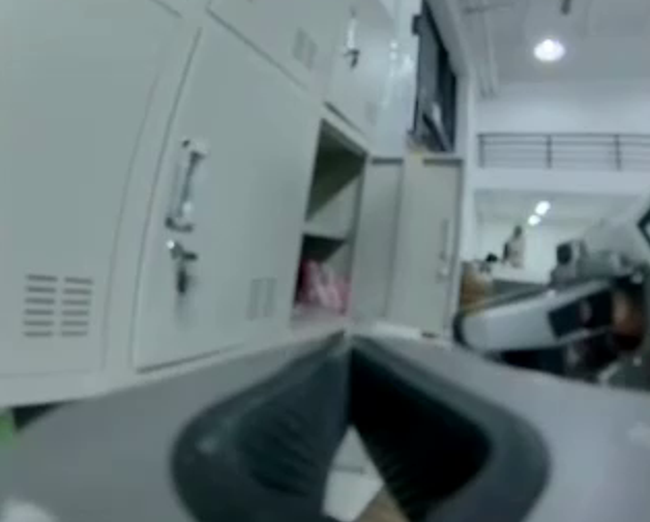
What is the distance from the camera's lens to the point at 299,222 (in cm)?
55.3

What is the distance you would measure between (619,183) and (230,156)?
706.3cm

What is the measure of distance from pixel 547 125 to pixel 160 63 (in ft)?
22.95

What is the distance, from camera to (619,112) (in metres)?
4.11

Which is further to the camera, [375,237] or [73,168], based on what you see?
[375,237]

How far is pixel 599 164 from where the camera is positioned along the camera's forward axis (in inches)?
178.74

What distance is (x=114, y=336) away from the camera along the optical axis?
0.31 metres

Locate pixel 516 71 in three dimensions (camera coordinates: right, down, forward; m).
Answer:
(4.014, -3.785, 4.964)

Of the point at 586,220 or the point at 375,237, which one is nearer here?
the point at 375,237

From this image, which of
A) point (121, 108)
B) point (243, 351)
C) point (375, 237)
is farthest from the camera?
point (375, 237)

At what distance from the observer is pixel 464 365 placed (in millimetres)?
84

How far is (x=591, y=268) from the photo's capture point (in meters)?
0.19

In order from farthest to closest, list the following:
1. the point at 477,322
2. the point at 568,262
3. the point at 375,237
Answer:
the point at 375,237
the point at 568,262
the point at 477,322

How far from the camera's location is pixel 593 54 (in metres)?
3.77

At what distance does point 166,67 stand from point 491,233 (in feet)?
22.13

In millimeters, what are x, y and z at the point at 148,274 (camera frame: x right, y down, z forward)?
(-198, 21, 335)

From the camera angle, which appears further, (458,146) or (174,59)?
(458,146)

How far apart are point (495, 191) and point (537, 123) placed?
5.503 ft

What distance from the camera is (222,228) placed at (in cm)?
41.3

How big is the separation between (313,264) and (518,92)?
6904mm

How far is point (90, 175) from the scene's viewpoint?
260 mm

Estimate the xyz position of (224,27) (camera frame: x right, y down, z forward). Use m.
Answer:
(-0.143, -0.305, 0.335)

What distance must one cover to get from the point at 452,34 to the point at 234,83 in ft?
17.40
